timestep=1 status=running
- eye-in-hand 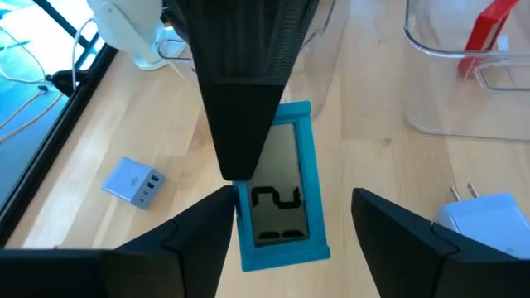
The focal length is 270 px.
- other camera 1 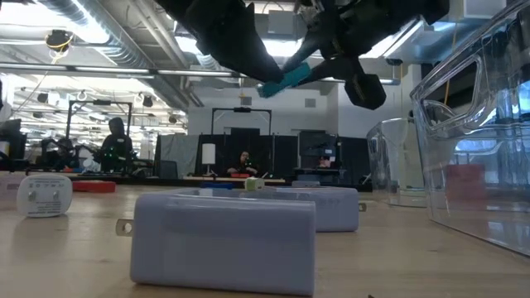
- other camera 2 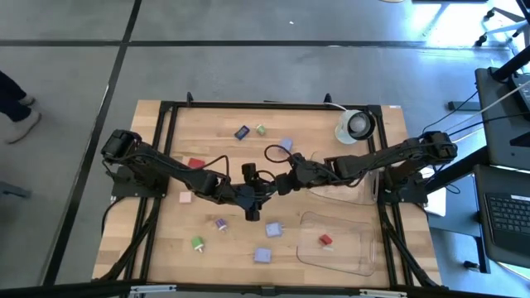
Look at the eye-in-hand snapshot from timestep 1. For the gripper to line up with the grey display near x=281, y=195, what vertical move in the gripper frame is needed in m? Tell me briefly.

0.004 m up in the wrist view.

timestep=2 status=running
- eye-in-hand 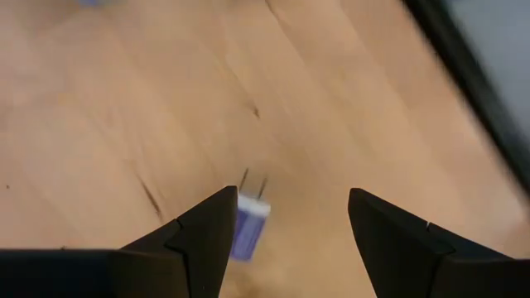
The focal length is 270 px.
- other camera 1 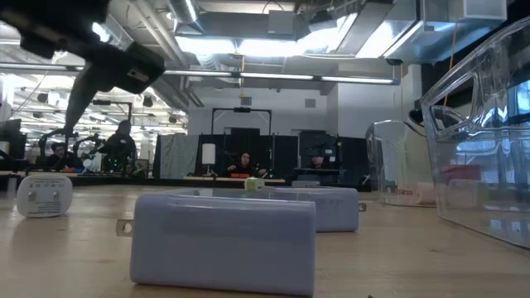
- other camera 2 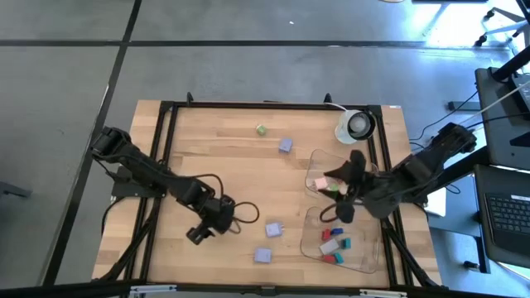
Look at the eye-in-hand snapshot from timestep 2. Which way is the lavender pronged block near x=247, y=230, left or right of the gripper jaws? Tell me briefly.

Left, as far as I can tell.

